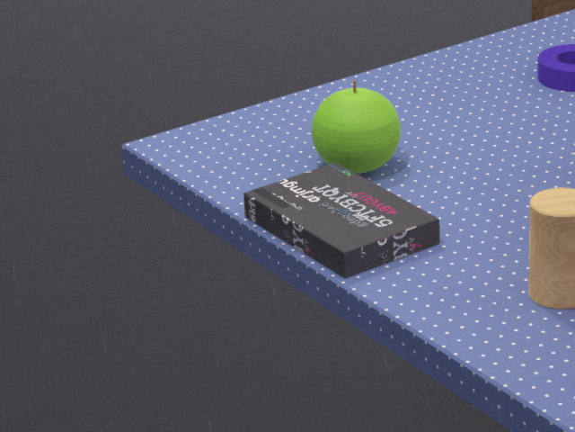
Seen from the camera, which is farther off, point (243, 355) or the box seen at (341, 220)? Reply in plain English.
The more distant is point (243, 355).
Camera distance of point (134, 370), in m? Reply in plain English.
Depth: 3.17 m.
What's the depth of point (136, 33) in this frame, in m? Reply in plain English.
4.51 m.
